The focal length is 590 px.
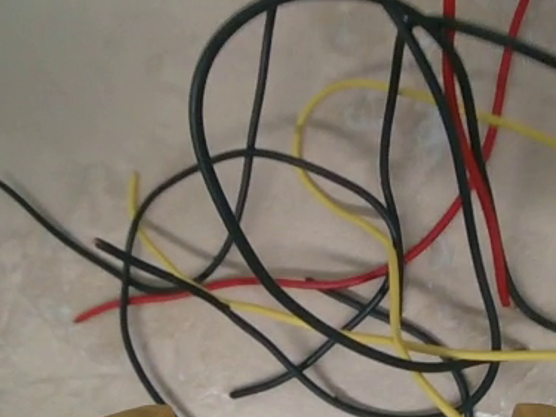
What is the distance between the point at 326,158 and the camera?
0.739 feet

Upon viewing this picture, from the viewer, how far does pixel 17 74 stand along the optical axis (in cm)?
29.0

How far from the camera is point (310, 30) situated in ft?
0.76

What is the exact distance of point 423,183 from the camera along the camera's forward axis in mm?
210

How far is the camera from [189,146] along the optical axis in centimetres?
25.0

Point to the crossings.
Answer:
[463,152]

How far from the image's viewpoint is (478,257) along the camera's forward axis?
196 mm

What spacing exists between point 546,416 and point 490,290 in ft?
0.39

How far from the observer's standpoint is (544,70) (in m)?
0.20

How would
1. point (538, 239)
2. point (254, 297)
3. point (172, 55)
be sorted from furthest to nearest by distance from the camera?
point (172, 55) → point (254, 297) → point (538, 239)

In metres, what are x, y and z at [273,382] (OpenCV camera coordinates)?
(-0.001, 0.067, 0.226)

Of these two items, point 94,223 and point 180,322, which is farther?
point 94,223

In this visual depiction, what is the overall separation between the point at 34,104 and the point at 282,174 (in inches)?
5.14

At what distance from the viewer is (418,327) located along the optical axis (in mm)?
207

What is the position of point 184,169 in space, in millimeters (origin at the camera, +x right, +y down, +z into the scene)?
(-38, -16, 250)

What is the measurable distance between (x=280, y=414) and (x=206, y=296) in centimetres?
5.5

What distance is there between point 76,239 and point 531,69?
0.20m

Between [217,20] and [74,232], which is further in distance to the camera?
[74,232]
